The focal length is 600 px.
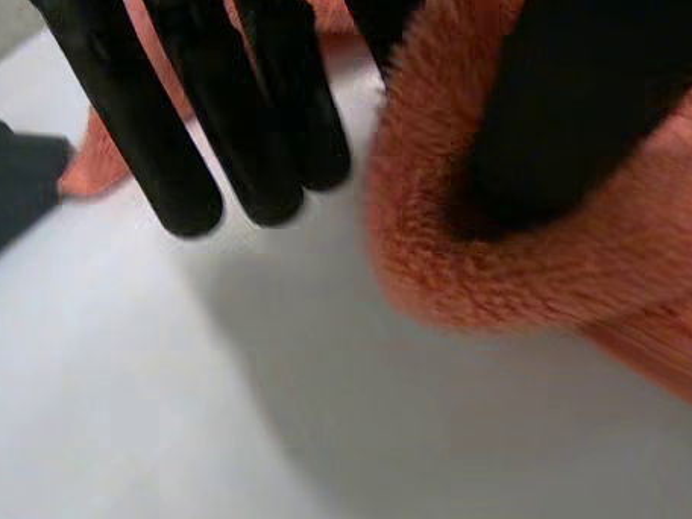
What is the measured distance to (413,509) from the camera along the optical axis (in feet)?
0.383

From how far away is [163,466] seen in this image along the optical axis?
0.147 metres

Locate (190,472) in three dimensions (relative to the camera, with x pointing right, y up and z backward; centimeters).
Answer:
(-3.7, -5.0, -14.2)

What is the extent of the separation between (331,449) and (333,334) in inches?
1.15

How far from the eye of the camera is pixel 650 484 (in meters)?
0.105

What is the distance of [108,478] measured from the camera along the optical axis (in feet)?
0.496

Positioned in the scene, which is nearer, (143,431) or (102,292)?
(143,431)

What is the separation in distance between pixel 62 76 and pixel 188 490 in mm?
353

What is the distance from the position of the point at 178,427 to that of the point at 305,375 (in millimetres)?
36

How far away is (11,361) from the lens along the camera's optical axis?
20.0 centimetres

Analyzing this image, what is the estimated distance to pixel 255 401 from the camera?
0.481 feet

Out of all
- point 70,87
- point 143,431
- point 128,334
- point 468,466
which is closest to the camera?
point 468,466

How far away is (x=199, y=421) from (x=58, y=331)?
0.259 ft

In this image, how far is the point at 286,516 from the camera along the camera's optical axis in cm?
12.5

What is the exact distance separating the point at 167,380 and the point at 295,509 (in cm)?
5.7

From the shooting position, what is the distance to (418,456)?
0.123 meters

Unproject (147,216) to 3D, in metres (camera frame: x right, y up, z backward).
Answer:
(-0.074, 0.016, -0.223)

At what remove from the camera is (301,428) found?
13.7 cm

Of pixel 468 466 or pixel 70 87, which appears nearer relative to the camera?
pixel 468 466

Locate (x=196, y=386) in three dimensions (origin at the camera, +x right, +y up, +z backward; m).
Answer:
(-0.039, -0.033, -0.158)

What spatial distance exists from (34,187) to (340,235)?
0.156m

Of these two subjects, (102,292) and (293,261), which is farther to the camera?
(102,292)

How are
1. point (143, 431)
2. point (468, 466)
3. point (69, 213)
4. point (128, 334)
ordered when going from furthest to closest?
point (69, 213), point (128, 334), point (143, 431), point (468, 466)
